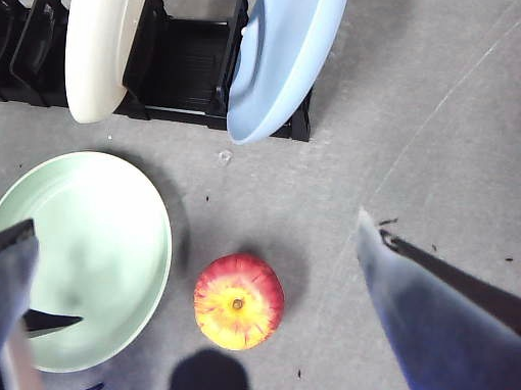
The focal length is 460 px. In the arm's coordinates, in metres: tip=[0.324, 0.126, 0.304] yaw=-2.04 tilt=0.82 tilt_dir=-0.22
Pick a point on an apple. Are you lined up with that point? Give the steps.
Apple: at (240, 301)
Going straight down, the gripper lands at: (276, 303)
Gap right in the image ≈ -0.026 m
Gap up in the image ≈ 0.001 m
Image right, in the arm's axes = (cos(yaw), sin(yaw)) = (cos(-2.04), sin(-2.04)) = (-0.452, -0.892)
Image up, in the arm's axes = (-sin(yaw), cos(yaw)) = (0.892, -0.452)
Move = gap right × image right + gap up × image up = -0.026 × (-0.452, -0.892) + 0.001 × (0.892, -0.452) = (0.013, 0.023) m
Goal = tip + move = (0.324, 0.126) + (0.013, 0.023) = (0.337, 0.149) m
Distance to move = √(0.013² + 0.023²) = 0.026 m
Lined up (within 0.02 m)? 0.026 ≥ 0.02, so no
